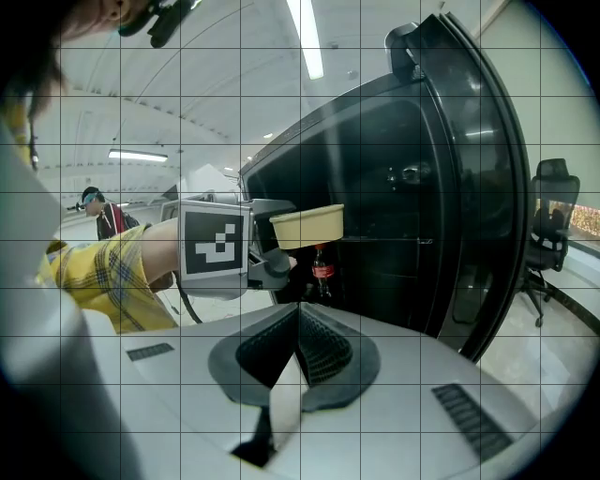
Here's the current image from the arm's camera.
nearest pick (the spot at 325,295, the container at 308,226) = The container at 308,226.
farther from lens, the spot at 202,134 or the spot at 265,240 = The spot at 202,134.
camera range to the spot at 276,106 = 199 cm.
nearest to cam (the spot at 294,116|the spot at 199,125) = The spot at 199,125.
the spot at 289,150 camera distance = 18 cm.
